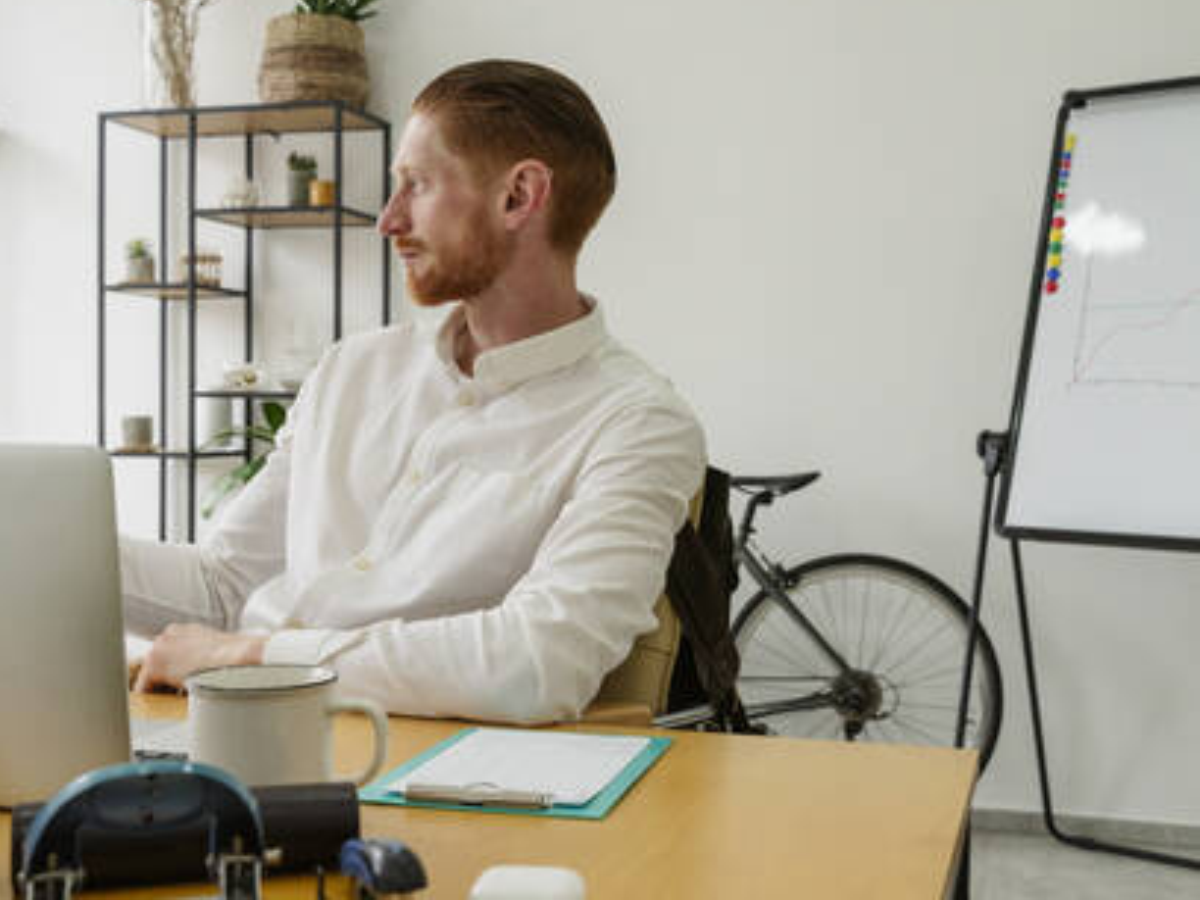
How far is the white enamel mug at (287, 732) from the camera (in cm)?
81.4
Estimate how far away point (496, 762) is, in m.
0.945
